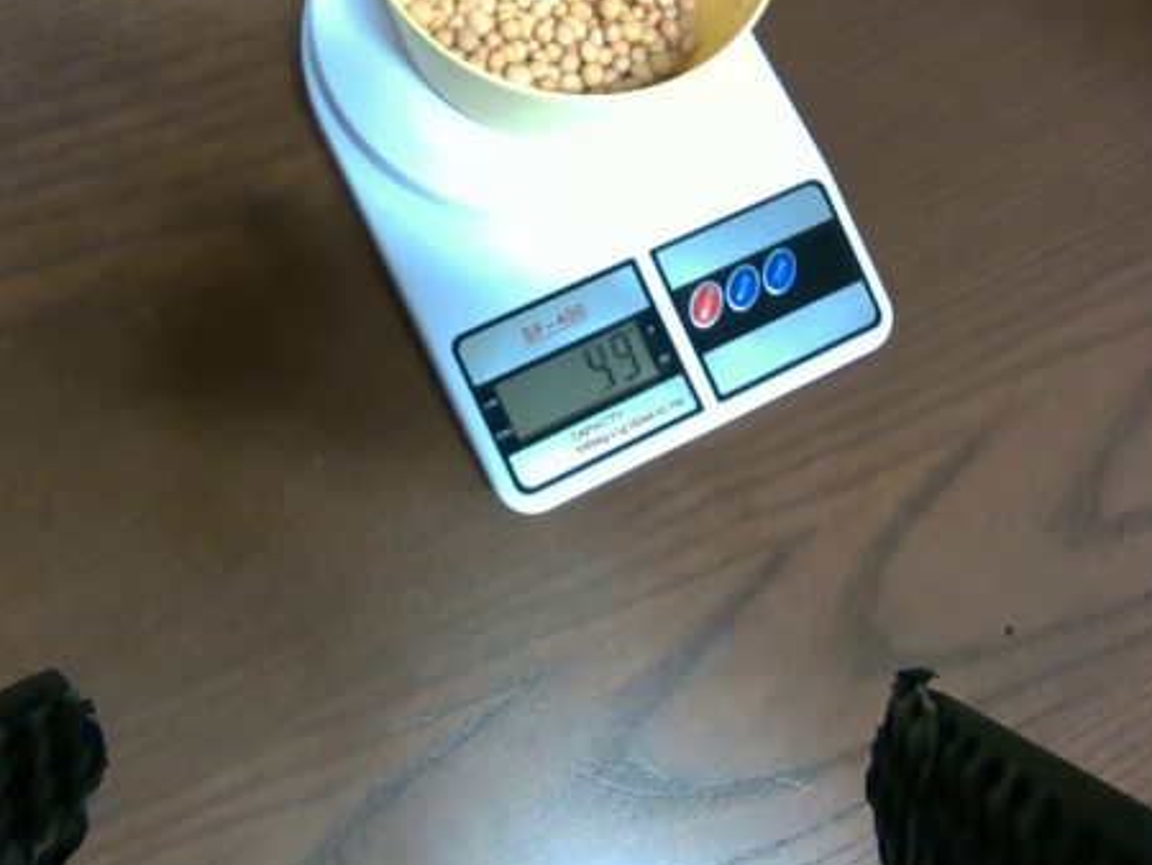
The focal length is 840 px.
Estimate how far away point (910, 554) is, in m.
0.287
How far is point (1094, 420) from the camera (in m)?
0.302
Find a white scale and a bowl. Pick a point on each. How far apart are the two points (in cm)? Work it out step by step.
White scale: at (633, 272), depth ~ 27.3 cm
Bowl: at (508, 106), depth ~ 22.7 cm
Offset in the image plane ~ 5.5 cm
Depth offset = 27.3 - 22.7 = 4.6 cm
Straight-line distance = sqrt(offset in the image plane**2 + depth offset**2) = sqrt(5.5**2 + 4.6**2) = 7.2 cm
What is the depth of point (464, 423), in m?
0.264
